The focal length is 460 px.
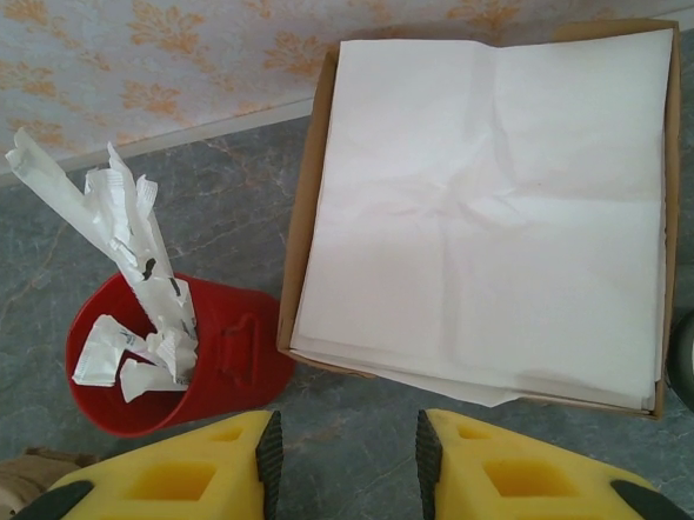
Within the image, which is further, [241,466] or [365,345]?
[365,345]

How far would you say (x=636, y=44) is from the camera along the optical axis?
25.2 cm

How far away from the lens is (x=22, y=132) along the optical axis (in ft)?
0.508

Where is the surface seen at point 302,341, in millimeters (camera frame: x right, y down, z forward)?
(-28, 52, 292)

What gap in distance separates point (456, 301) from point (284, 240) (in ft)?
0.513

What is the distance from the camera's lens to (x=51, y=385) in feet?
1.396

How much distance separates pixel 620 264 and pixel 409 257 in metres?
0.112

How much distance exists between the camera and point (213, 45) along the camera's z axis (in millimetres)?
332

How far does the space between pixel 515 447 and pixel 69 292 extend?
0.470m

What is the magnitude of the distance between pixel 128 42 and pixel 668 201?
35.7 cm

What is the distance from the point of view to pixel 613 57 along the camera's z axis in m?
0.259

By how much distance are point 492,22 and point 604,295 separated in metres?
0.203

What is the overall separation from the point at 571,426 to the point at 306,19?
0.311m

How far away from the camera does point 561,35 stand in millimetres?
271

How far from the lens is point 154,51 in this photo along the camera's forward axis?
33.6 cm

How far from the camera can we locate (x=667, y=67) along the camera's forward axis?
24.5 cm

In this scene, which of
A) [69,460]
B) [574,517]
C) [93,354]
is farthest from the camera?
[69,460]

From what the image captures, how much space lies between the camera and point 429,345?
0.268 metres

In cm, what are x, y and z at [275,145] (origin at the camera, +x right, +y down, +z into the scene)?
(-6.0, -9.6, 38.6)

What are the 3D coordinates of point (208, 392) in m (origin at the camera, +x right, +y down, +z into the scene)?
(-0.076, 0.072, 0.251)

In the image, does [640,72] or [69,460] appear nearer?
[640,72]

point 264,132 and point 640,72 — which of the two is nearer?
point 640,72

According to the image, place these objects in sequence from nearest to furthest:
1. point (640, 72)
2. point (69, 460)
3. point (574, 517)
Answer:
point (574, 517), point (640, 72), point (69, 460)
